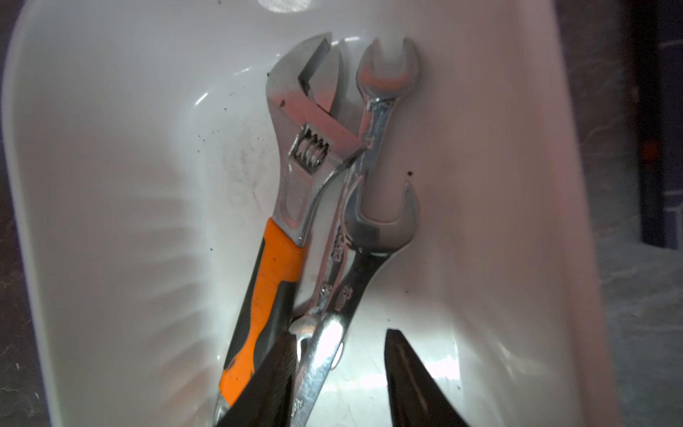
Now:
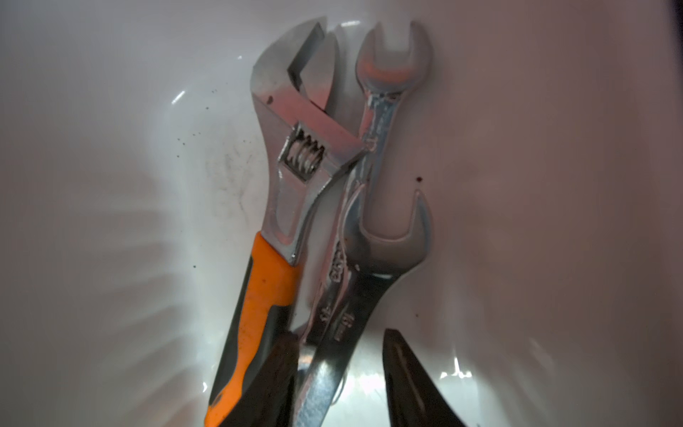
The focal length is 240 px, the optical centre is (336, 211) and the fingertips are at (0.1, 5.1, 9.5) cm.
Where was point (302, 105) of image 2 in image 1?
[310, 108]
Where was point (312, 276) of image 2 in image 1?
[316, 256]
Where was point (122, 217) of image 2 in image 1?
[149, 203]
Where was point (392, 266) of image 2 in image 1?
[386, 246]
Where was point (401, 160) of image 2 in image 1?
[394, 157]
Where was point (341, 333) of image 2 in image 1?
[341, 304]
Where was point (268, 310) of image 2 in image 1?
[277, 285]
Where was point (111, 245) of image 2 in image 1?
[141, 226]
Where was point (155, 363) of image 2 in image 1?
[175, 333]
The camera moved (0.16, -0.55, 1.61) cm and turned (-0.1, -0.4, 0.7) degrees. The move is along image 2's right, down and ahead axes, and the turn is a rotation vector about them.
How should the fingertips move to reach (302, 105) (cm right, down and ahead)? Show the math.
In image 1: (310, 108)
Lens distortion: small
With the camera's turn undone = (310, 108) rotated by (0.1, 0.4, -0.7) degrees = (310, 108)
Disparity in x = 310 - 302 = 8 px, too small to triangulate
Depth by eye ≈ 9.6 cm
Right of the camera ≈ -1.4 cm
Down from the camera ≈ -3.9 cm
From the fingertips = (right, down, depth) - fingertips = (-1.4, -3.9, 9.6) - (0.1, 5.1, 9.5) = (-1.5, -9.0, 0.1) cm
Between the fingers? no
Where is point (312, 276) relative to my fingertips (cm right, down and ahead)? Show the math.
In image 1: (316, 256)
Lens distortion: small
With the camera's turn undone = (316, 256) rotated by (0.1, 0.4, -0.7) degrees = (318, 256)
Disparity in y = 256 - 276 = -20 px
Pixels from centre = 256 - 211 = 45 px
Depth = (focal length * move down - pixels from centre * move ahead) / disparity = (240 * (-0.55) - 45 * 1.61) / (-20) = (-132 - 72.45) / (-20) = -204.45 / (-20) = 10.2 cm
Right of the camera ≈ -1.0 cm
Down from the camera ≈ 2.6 cm
From the fingertips = (right, down, depth) - fingertips = (-1.0, 2.6, 10.2) - (0.1, 5.1, 9.5) = (-1.1, -2.5, 0.7) cm
Between the fingers? no
